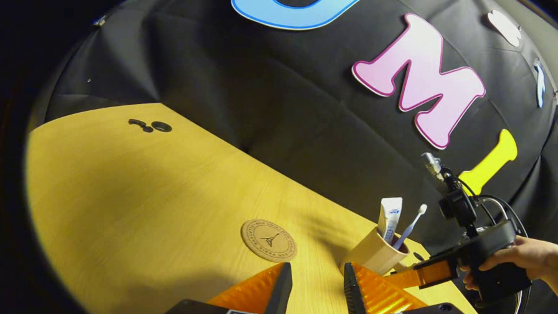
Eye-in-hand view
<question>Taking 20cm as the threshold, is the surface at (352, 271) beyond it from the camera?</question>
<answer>No.</answer>
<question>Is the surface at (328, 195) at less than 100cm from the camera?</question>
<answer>Yes.</answer>
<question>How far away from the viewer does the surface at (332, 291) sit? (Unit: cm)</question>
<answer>Somewhere near 20.7cm.</answer>
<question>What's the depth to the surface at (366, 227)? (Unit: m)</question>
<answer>0.511m, roughly.</answer>
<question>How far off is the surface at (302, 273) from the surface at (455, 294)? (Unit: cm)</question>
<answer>Approximately 53.8cm.</answer>
